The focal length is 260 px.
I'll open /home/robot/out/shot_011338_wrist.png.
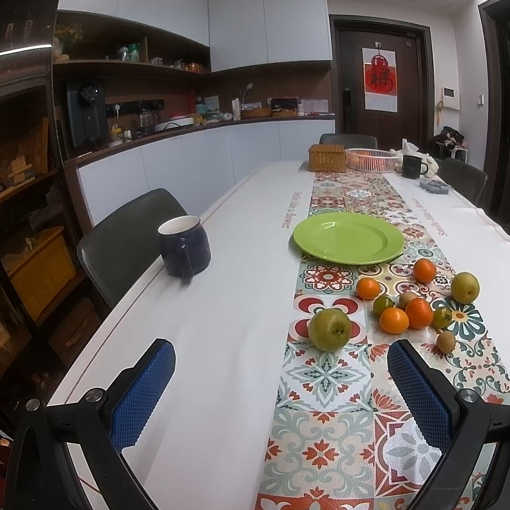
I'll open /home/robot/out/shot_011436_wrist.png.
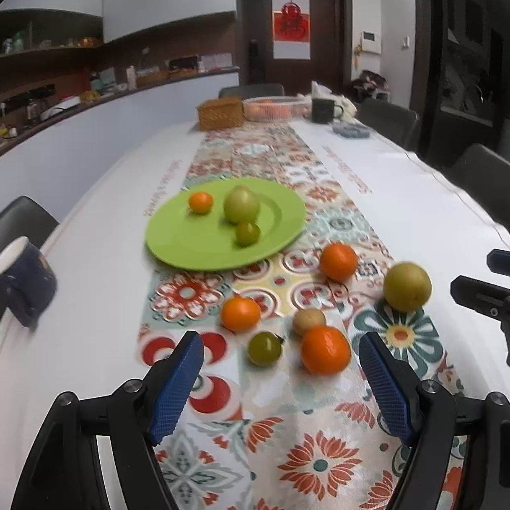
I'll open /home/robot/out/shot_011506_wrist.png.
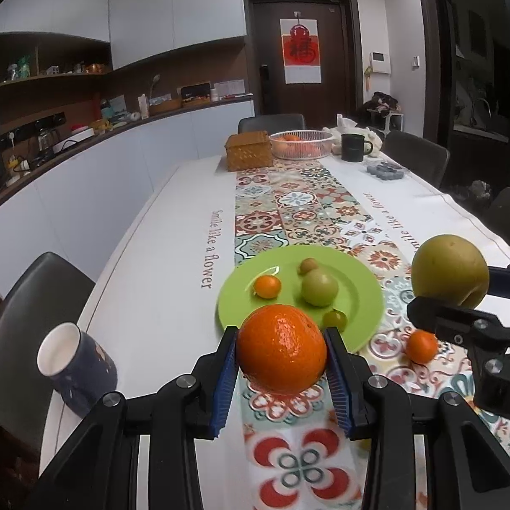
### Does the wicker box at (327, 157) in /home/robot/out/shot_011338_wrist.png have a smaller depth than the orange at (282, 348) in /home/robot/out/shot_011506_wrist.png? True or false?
False

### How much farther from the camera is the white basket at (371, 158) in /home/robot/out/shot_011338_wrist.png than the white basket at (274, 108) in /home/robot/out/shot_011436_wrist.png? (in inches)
7

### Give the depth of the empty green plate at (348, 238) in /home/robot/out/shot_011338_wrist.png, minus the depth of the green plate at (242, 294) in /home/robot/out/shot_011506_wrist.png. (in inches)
6

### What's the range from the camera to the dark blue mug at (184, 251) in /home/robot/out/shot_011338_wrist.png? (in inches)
15

